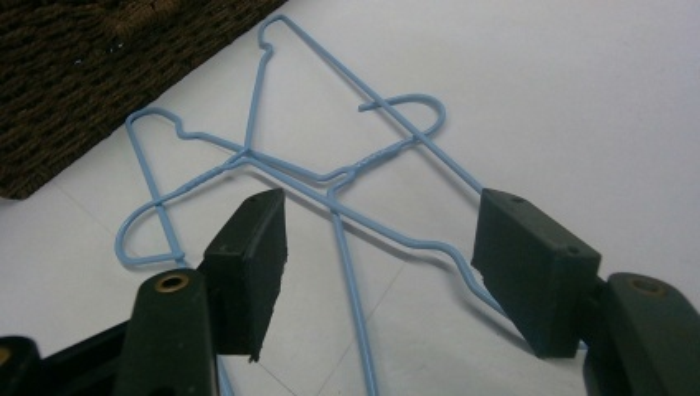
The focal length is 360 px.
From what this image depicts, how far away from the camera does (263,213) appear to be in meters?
0.087

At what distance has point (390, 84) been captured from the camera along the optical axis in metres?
0.276

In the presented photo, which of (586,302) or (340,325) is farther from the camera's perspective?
(340,325)

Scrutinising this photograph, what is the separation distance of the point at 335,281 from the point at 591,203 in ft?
0.451

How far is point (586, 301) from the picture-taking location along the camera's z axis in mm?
71

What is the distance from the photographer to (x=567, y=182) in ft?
0.634

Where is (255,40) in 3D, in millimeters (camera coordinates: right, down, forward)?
(-96, -160, 365)

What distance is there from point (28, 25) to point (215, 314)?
0.296m

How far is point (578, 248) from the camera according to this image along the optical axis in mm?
72

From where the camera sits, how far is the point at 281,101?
292 millimetres

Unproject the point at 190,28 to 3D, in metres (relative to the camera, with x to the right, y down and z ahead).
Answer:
(-0.149, -0.158, 0.335)

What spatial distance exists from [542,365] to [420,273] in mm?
63

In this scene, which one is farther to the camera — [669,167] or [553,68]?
[553,68]

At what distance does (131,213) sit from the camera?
249 millimetres

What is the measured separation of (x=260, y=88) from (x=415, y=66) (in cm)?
13.2

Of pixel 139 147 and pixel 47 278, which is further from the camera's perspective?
pixel 139 147

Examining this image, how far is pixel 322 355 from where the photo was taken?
16.5cm

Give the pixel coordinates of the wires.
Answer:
(347, 273)
